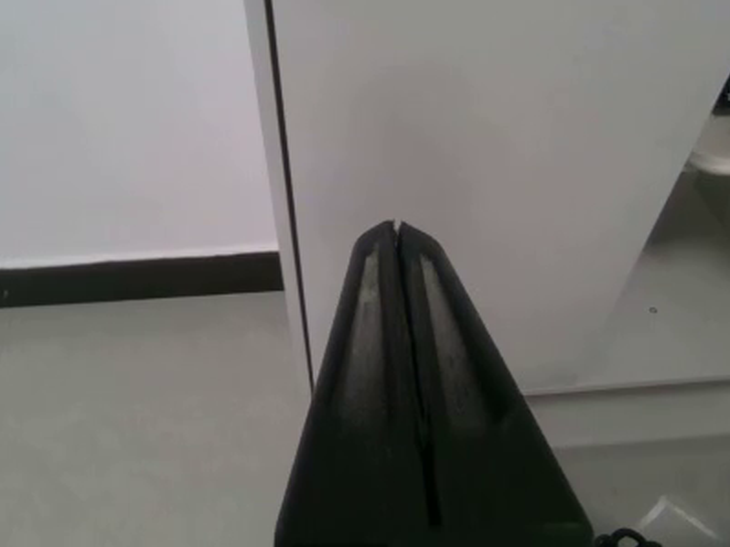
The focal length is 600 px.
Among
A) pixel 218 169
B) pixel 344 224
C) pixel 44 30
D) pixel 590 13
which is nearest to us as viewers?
pixel 590 13

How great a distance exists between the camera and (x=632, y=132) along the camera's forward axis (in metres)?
0.294

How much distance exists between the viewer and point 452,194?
31.0cm

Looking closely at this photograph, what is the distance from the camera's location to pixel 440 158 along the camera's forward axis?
0.959ft

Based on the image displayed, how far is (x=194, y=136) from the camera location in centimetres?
54.3

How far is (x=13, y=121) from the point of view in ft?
1.697

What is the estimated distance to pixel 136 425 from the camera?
0.592 metres

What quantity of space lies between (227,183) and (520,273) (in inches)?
13.07

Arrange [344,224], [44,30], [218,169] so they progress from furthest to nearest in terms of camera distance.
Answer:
[218,169] → [44,30] → [344,224]

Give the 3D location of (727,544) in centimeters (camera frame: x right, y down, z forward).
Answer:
(32.7, 24.4, 54.3)

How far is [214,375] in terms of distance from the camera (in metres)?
0.624

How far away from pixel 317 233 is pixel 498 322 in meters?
0.149

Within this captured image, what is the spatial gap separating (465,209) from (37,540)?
494 millimetres

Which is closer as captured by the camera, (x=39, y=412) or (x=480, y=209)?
(x=480, y=209)

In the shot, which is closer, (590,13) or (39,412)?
(590,13)

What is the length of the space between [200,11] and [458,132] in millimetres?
288

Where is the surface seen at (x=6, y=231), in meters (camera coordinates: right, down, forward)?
(-0.372, -0.044, 0.601)

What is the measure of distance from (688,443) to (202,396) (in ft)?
1.615

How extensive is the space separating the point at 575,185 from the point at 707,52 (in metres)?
0.083

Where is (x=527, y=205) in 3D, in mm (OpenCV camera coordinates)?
(87, -37, 322)

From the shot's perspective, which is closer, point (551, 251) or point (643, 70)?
point (643, 70)

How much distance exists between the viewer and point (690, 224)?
586 mm

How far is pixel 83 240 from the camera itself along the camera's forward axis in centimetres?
61.9
